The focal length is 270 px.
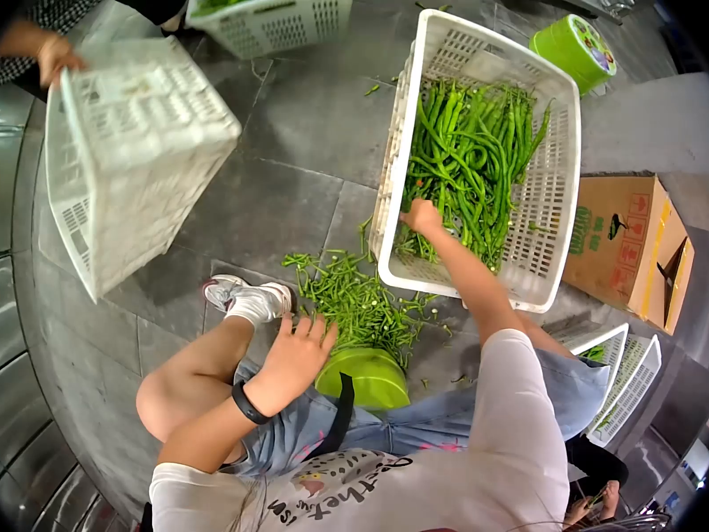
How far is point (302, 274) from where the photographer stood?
0.716 metres

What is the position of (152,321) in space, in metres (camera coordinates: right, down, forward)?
(-0.709, 0.193, 0.750)

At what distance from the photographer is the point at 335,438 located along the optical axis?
1.292 feet

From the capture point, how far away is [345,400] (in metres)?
0.468

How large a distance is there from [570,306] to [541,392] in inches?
32.80

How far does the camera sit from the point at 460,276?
0.404 metres

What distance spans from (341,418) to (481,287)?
12.67 inches

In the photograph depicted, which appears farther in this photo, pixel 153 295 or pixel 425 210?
pixel 153 295

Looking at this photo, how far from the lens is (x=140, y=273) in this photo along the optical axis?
2.247ft

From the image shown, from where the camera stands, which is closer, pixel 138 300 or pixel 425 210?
pixel 425 210

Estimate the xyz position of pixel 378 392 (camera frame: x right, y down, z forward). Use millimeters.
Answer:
(58, 296, 590)

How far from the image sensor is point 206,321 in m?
0.733

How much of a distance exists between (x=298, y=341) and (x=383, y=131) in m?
0.575

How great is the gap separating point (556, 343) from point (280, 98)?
902 millimetres

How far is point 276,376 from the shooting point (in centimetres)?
29.5

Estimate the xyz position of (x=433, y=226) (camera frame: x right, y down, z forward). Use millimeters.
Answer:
(146, -73, 486)

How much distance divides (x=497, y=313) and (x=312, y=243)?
494mm

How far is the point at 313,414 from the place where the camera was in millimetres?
419

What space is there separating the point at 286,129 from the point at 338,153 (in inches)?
6.05

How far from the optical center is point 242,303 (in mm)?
597
